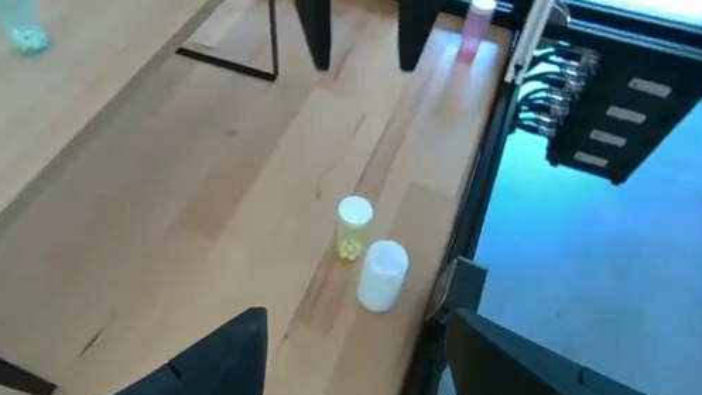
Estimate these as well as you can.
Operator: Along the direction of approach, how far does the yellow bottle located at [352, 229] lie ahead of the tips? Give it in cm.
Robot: 24.5cm
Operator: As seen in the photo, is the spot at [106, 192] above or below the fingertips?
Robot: above
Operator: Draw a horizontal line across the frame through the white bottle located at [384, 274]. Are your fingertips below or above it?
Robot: below
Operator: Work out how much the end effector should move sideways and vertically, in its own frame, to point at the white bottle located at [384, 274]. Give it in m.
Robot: 0.039m right, 0.068m down
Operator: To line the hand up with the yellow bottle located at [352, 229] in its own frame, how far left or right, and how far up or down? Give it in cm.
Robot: 1.8cm right, 4.6cm down
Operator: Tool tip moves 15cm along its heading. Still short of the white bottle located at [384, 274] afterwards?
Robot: yes
